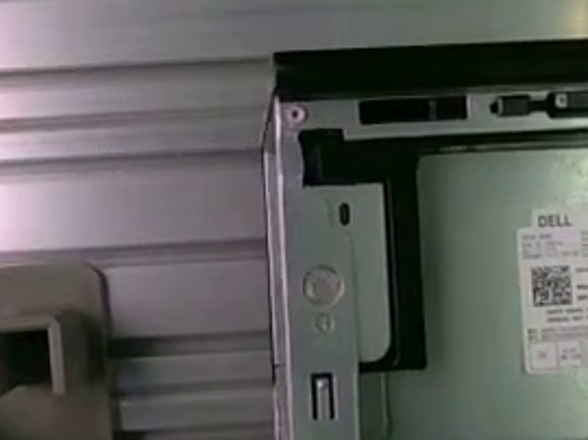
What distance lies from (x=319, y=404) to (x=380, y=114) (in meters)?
0.07

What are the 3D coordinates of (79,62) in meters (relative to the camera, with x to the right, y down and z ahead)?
(-0.093, -0.069, 0.372)

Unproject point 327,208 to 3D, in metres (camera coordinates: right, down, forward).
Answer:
(0.008, -0.003, 0.208)

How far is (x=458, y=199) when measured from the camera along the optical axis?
0.22m

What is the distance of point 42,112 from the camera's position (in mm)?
371

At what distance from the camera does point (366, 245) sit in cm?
20.9

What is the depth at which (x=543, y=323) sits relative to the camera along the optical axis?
224mm

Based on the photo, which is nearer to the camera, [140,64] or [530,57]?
[530,57]

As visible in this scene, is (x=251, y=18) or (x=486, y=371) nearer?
(x=486, y=371)

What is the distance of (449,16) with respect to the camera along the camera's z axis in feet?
1.25

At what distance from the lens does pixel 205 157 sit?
0.37 meters

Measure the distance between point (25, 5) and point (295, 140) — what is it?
21.2 centimetres

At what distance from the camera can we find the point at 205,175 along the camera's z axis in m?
0.37

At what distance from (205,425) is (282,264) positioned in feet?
0.61

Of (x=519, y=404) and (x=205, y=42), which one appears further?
(x=205, y=42)

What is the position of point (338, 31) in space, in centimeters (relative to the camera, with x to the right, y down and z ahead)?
(1.9, -8.2, 37.8)

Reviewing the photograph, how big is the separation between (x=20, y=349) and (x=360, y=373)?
181 millimetres

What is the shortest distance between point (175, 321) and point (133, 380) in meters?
0.03

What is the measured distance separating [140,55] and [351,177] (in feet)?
0.63

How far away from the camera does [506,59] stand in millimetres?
212

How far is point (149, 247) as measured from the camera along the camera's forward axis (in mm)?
373
